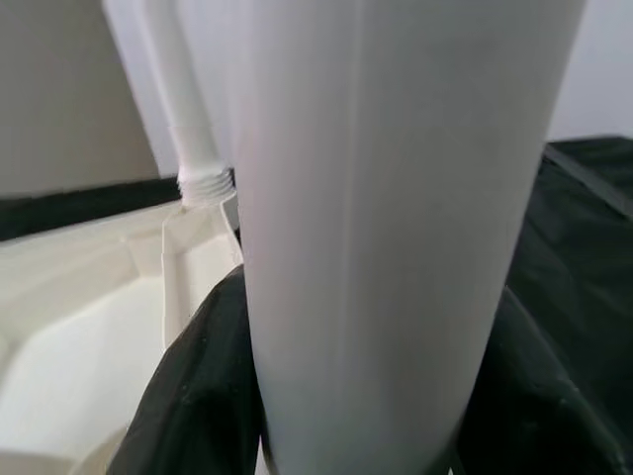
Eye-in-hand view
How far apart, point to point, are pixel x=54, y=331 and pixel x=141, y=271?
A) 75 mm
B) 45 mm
A) 75 mm
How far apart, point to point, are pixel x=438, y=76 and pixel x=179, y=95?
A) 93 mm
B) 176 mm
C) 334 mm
C) 334 mm
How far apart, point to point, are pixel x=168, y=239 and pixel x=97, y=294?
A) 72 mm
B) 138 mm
A) 72 mm
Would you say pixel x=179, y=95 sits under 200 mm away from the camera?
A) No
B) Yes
A) No
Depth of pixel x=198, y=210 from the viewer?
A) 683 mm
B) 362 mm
B) 362 mm
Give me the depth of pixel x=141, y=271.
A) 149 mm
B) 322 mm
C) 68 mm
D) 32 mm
B) 322 mm
